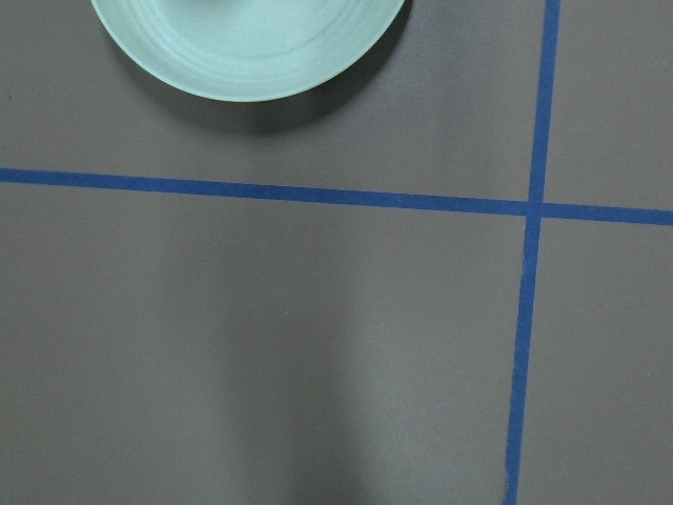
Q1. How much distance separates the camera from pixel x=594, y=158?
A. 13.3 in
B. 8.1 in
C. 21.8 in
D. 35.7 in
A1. A.

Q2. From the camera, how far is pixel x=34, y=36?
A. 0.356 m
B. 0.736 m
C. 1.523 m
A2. A.

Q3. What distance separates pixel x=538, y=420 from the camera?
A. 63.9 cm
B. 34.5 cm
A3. B.

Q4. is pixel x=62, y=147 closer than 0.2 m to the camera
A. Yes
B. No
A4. B.

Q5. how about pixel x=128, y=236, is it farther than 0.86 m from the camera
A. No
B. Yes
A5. A.

